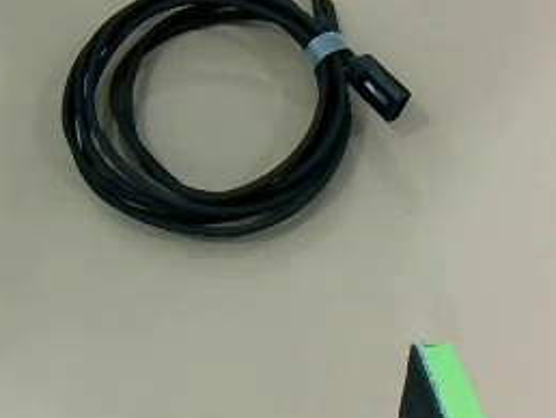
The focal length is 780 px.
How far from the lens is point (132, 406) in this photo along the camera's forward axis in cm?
32.7

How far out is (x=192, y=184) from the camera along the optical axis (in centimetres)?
36.3

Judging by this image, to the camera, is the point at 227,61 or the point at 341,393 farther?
the point at 227,61

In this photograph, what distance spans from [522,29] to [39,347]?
29.0 centimetres

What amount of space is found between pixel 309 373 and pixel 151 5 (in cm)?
19.6

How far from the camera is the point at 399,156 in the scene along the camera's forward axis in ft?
1.208

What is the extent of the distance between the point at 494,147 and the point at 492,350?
0.321 feet

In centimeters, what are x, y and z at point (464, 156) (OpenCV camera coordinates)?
(9.0, -2.5, 36.9)

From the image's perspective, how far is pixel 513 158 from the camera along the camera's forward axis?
1.208 ft

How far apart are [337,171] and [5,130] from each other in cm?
16.6

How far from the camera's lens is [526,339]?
33.8cm

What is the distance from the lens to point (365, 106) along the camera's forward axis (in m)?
0.377

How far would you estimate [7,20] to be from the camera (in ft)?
1.302

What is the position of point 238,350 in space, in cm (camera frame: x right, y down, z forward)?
(-1.6, 6.2, 33.6)

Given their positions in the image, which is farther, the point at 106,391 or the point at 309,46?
the point at 309,46

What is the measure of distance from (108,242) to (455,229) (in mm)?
160

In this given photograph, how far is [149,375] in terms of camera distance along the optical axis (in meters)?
0.332

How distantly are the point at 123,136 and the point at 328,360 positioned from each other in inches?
5.51

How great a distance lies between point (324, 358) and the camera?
0.335 metres

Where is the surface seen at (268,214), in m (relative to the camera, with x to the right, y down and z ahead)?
(-0.004, 0.002, 0.346)
